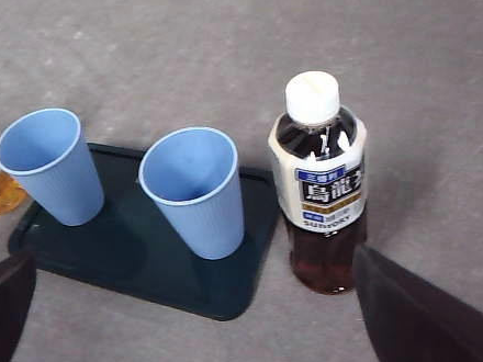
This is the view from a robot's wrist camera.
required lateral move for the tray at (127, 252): left
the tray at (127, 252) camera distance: 48.4 cm
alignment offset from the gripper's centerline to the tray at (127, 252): 6.5 cm left, then 20.2 cm down
